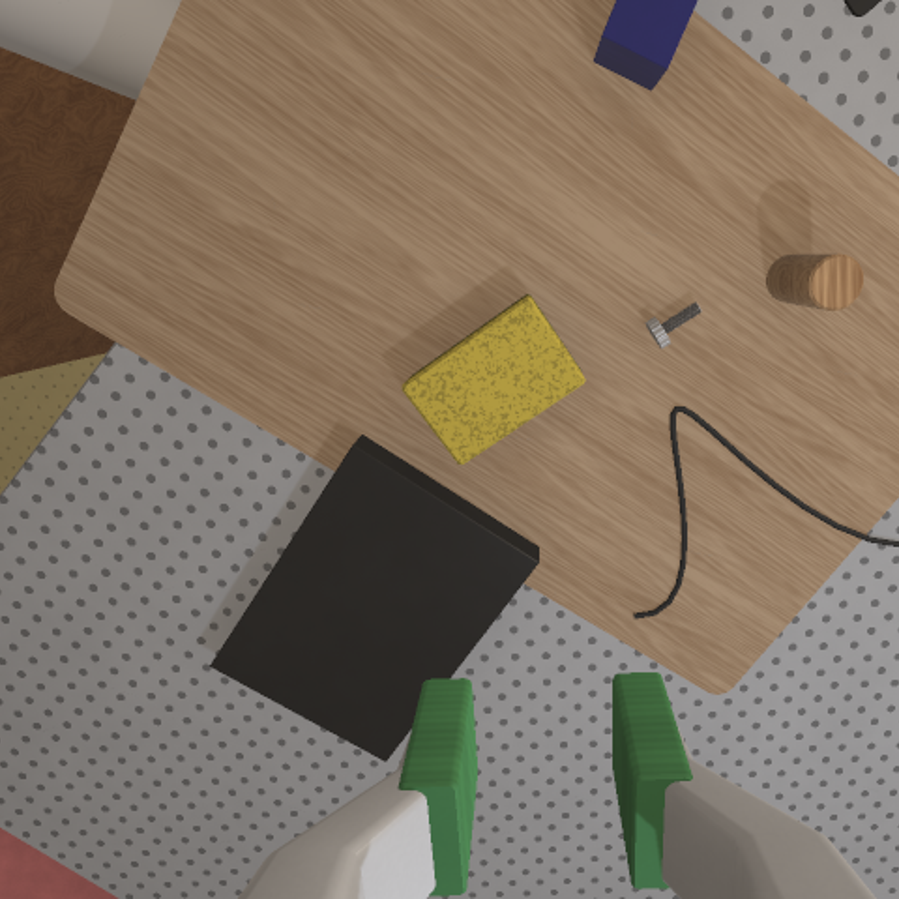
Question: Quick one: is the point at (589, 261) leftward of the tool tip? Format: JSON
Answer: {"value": false}

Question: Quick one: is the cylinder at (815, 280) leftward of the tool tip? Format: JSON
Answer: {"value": false}

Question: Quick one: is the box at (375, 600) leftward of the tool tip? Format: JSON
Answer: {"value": true}

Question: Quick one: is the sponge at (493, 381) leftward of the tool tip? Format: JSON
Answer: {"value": true}

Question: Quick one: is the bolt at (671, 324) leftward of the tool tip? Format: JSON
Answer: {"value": false}

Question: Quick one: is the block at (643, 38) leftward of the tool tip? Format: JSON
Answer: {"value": false}

